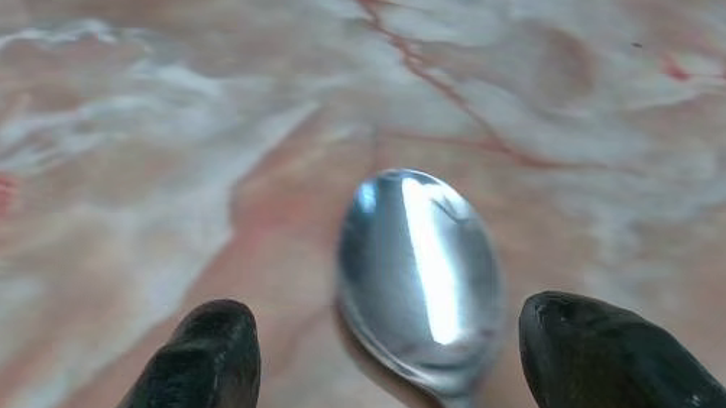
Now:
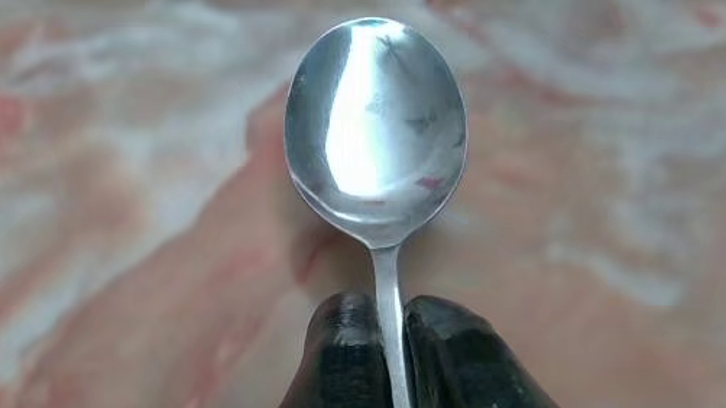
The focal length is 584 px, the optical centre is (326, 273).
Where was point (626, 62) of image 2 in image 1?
[598, 121]
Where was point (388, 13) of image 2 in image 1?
[367, 74]
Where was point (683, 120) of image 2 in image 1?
[653, 182]
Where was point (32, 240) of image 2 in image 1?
[22, 329]
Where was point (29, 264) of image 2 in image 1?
[20, 354]
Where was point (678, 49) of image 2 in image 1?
[648, 106]
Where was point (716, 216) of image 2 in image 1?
[685, 284]
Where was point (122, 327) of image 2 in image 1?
out of view
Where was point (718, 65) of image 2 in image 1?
[685, 123]
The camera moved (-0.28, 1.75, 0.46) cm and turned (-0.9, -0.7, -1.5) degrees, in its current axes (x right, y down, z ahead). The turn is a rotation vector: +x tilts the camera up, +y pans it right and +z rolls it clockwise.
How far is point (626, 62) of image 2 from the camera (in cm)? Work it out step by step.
Match in image 1: (598, 121)
Lens distortion: small
Corrected for the turn = (598, 121) rotated by (0.9, 0.7, 1.5) degrees = (612, 118)
Shift in y = 118 - 62 = 56 px
Pixels from centre = 118 - 273 = -155 px
Depth = (focal length * move down - pixels from centre * move ahead) / shift = (584 * 1.75 - (-155) * 0.46) / 56 = (1022 - (-71.3)) / 56 = 1093.3 / 56 = 19.5 cm
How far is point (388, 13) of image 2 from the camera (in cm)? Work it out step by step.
Match in image 1: (367, 74)
Lens distortion: small
Corrected for the turn = (367, 74) rotated by (0.9, 0.7, 1.5) degrees = (380, 65)
Shift in y = 65 - 13 = 52 px
Pixels from centre = 65 - 273 = -208 px
Depth = (focal length * move down - pixels from centre * move ahead) / shift = (584 * 1.75 - (-208) * 0.46) / 52 = (1022 - (-95.68)) / 52 = 1117.68 / 52 = 21.5 cm
